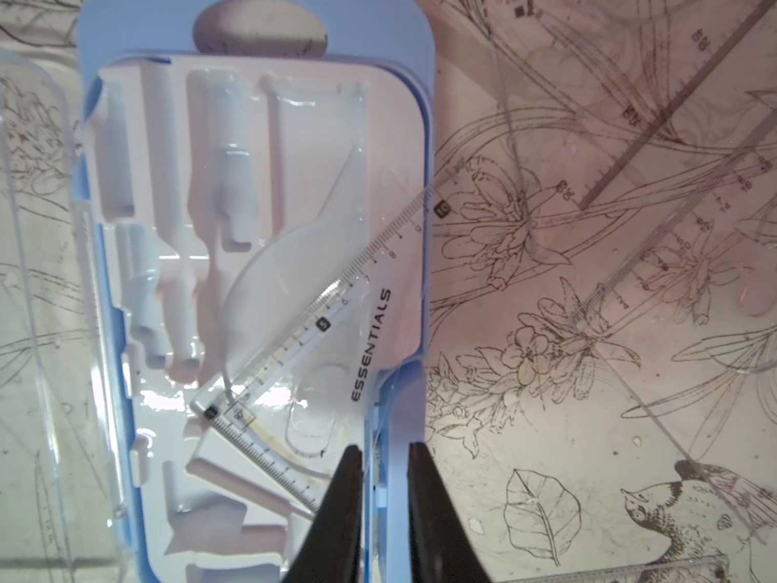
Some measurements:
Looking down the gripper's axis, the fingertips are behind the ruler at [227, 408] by 27 mm.
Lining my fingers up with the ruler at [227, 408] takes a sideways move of 57 mm to the left.
